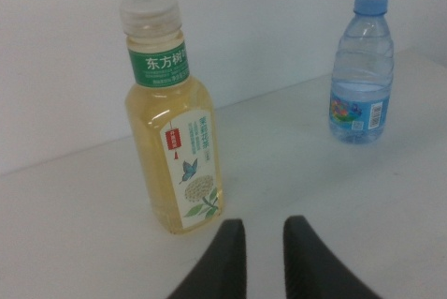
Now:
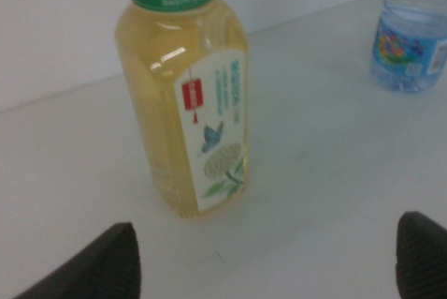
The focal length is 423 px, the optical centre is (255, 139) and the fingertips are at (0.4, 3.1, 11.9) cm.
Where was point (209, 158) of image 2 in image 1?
[188, 186]
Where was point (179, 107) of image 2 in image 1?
[164, 148]
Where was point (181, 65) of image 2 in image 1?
[165, 120]
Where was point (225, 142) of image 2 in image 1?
[200, 174]
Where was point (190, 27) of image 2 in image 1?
[172, 95]
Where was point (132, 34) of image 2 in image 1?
[136, 103]
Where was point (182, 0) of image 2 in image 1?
[165, 80]
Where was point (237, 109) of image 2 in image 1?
[207, 150]
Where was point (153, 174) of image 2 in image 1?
[152, 204]
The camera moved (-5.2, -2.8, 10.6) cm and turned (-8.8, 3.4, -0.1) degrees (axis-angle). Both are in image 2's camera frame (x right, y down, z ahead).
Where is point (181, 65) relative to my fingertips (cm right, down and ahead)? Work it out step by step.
In image 1: (165, 120)
Lens distortion: small
Corrected for the turn = (165, 120) rotated by (8.8, -3.4, 0.1) degrees = (136, 53)
Shift in x = 136 - 181 = -45 px
Pixels from centre = 136 - 255 = -119 px
Depth = (focal length * move right - pixels from centre * move ahead) / shift = (423 * (-5.2) - (-119) * 10.6) / (-45) = (-2199.6 - (-1261.4)) / (-45) = -938.2 / (-45) = 20.8 cm
Right of the camera = (x - centre x) * depth / focal length = (181 - 255) * 20.8 / 423 = -3.6 cm
Down from the camera = (y - centre y) * depth / focal length = (65 - 139) * 20.8 / 423 = -3.6 cm
Offset = (right, down, depth) - fingertips = (-3.6, -3.6, 20.8) - (0.4, 3.1, 11.9) = (-4.0, -6.7, 8.9) cm
Between the fingers? no
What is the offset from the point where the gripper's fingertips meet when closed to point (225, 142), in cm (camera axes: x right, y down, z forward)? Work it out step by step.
In image 1: (200, 174)
Lens distortion: small
Corrected for the turn = (200, 174) rotated by (8.8, -3.4, 0.1) degrees = (174, 109)
Shift in x = 174 - 225 = -51 px
Pixels from centre = 174 - 255 = -81 px
Depth = (focal length * move right - pixels from centre * move ahead) / shift = (423 * (-5.2) - (-81) * 10.6) / (-51) = (-2199.6 - (-858.6)) / (-51) = -1341 / (-51) = 26.3 cm
Right of the camera = (x - centre x) * depth / focal length = (225 - 255) * 26.3 / 423 = -1.9 cm
Down from the camera = (y - centre y) * depth / focal length = (142 - 139) * 26.3 / 423 = 0.2 cm
Offset = (right, down, depth) - fingertips = (-1.9, 0.2, 26.3) - (0.4, 3.1, 11.9) = (-2.3, -2.9, 14.4) cm
Between the fingers? no
